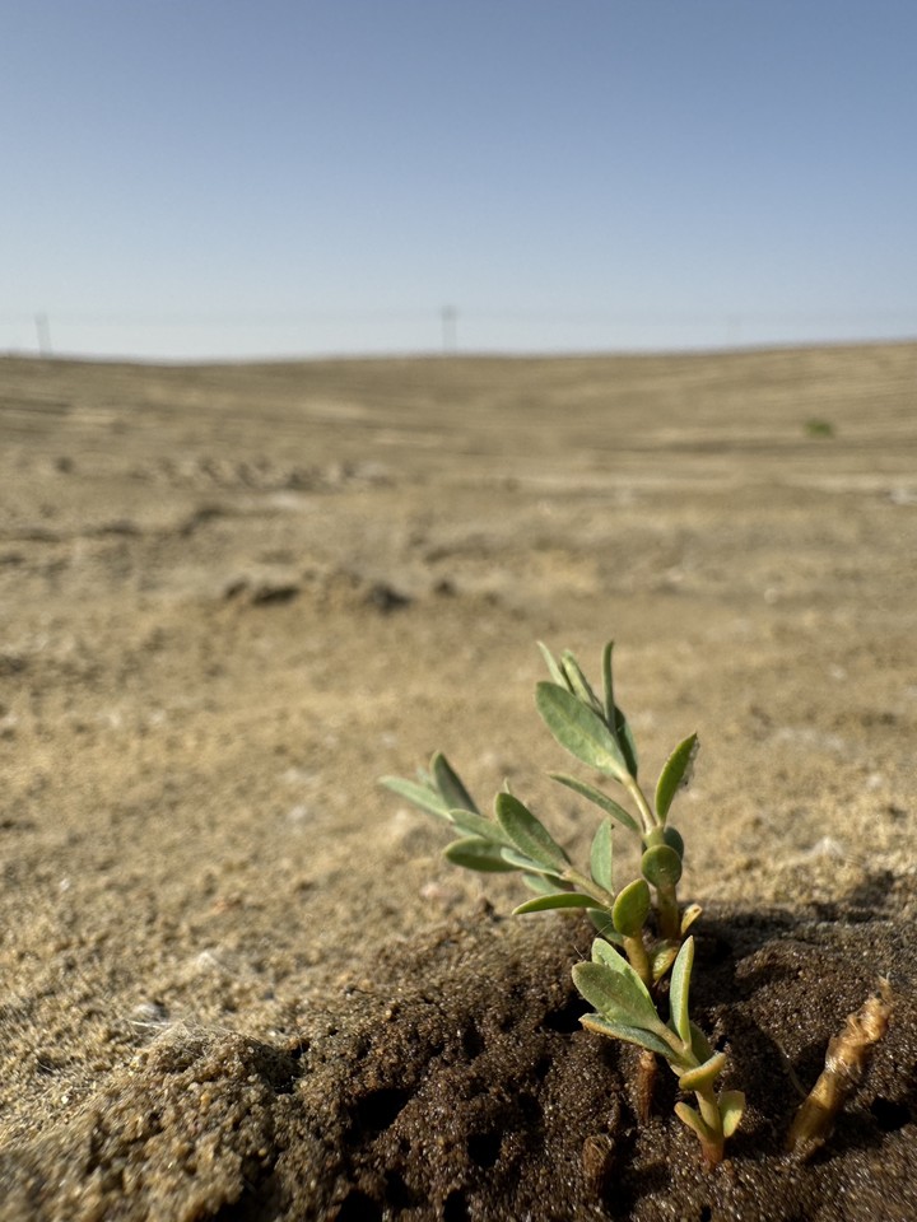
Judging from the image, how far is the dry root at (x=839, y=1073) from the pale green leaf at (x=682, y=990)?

1.9 centimeters

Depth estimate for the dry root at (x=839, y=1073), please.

12.0 centimeters

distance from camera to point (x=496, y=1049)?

13.2 centimeters

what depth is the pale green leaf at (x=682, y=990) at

11.9 centimeters

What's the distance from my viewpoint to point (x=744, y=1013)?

13.4 centimeters

